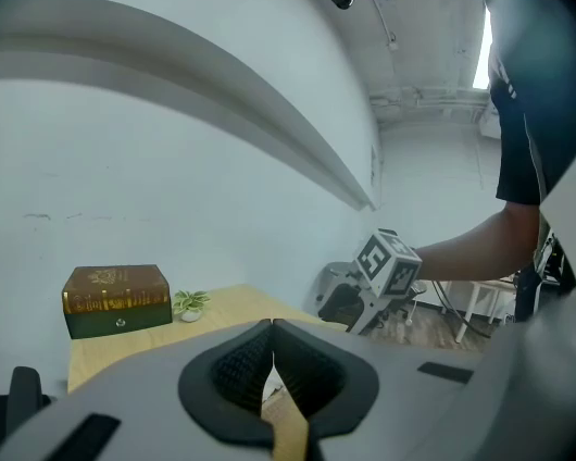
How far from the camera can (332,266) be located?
49.73 inches

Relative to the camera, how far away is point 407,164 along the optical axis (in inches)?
93.58

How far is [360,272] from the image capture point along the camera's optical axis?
10.87 inches

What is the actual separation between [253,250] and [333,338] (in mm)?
652

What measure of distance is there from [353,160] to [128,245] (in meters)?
1.483

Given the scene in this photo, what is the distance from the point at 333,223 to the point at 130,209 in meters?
1.365

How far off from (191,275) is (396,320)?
2.270 metres

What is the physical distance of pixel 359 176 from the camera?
143.8cm

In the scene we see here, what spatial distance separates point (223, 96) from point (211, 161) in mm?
263

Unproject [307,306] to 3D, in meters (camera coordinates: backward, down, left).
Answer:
(-1.241, 0.603, -0.162)

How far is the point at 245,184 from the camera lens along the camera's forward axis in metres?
0.625

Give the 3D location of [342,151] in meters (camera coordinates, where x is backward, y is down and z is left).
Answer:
(-1.037, -0.524, -0.370)

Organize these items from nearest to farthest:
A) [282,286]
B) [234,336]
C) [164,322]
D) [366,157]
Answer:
[234,336]
[164,322]
[282,286]
[366,157]

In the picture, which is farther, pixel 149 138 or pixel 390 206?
pixel 390 206

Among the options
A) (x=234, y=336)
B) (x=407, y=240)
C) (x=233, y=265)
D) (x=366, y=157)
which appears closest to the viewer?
(x=234, y=336)

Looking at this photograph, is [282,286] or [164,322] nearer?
[164,322]

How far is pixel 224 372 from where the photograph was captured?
5.5cm

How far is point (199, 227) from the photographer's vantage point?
1.603ft

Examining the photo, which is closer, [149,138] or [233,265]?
[149,138]

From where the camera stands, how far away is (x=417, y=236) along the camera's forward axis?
7.528 ft

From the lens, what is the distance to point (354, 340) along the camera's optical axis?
0.244 feet

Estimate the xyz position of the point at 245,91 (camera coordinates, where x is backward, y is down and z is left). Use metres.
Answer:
(-0.488, -0.505, 0.139)

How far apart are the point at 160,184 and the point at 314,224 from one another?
37.03 inches
